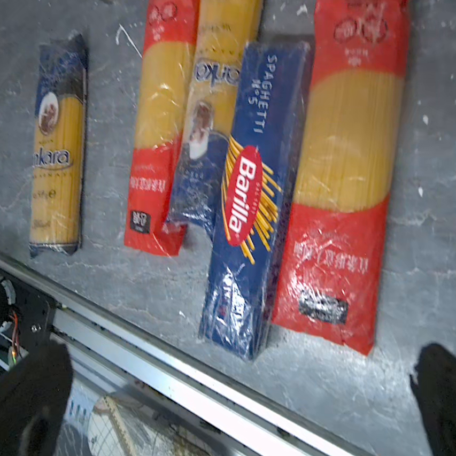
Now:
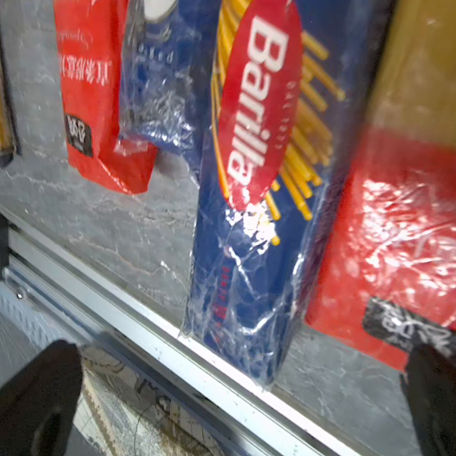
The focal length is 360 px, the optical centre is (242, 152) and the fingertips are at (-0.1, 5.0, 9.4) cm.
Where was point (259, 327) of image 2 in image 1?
[244, 317]
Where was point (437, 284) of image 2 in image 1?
[328, 274]
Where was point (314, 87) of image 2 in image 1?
[268, 186]
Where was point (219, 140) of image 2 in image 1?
[225, 212]
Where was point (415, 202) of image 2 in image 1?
[314, 235]
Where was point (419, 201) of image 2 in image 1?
[316, 234]
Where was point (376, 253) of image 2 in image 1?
[301, 263]
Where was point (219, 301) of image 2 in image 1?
[222, 304]
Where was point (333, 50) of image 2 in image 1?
[275, 170]
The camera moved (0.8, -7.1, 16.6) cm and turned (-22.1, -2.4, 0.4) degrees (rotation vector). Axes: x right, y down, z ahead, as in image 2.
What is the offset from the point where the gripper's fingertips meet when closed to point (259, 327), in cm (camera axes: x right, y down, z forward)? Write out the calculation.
Same point in image 1: (244, 317)
Lens distortion: small
Corrected for the turn = (244, 317) rotated by (22.1, 2.4, -0.4) degrees = (259, 168)
Disparity in y = 168 - 327 = -159 px
Pixels from centre = 168 - 152 = 16 px
Depth = (focal length · move down - pixels from centre · move ahead) / disparity = (360 · (-7.1) - 16 · 16.6) / (-159) = (-2556 - 265.6) / (-159) = -2821.6 / (-159) = 17.7 cm
Right of the camera ≈ 0.8 cm
Down from the camera ≈ 8.1 cm
Offset = (right, down, depth) - fingertips = (0.8, 8.1, 17.7) - (-0.1, 5.0, 9.4) = (0.9, 3.1, 8.3) cm
If I closed now, would that point be between the fingertips? no
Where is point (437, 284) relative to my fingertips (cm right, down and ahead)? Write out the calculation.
Same point in image 1: (328, 274)
Lens distortion: small
Corrected for the turn = (328, 274) rotated by (22.1, 2.4, -0.4) degrees = (340, 131)
Disparity in y = 131 - 284 = -153 px
Pixels from centre = 131 - 152 = -21 px
Depth = (focal length · move down - pixels from centre · move ahead) / disparity = (360 · (-7.1) - (-21) · 16.6) / (-153) = (-2556 - (-348.6)) / (-153) = -2207.4 / (-153) = 14.4 cm
Right of the camera ≈ 7.8 cm
Down from the camera ≈ 4.9 cm
Offset = (right, down, depth) - fingertips = (7.8, 4.9, 14.4) - (-0.1, 5.0, 9.4) = (7.9, -0.1, 5.0) cm
If I closed now, would that point be between the fingertips? no
